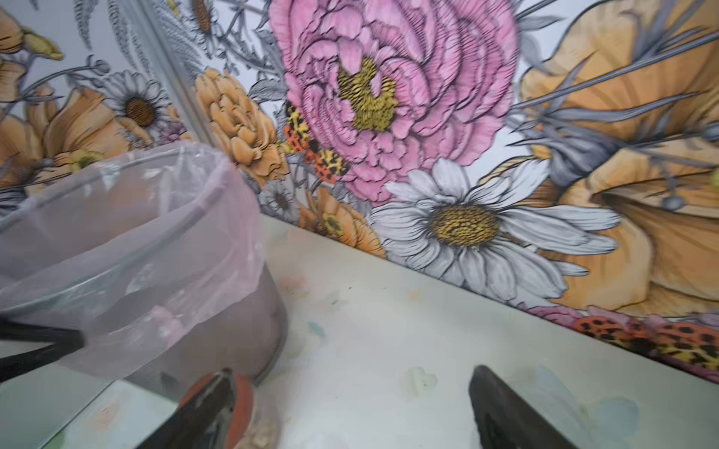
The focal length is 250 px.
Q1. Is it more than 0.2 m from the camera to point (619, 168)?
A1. yes

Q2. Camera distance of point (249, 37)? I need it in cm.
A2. 40.5 cm

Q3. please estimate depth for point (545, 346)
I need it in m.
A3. 0.367 m

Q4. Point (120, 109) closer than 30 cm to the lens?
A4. no

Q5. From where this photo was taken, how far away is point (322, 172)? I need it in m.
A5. 0.493 m

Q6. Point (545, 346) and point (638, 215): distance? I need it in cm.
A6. 20.1 cm

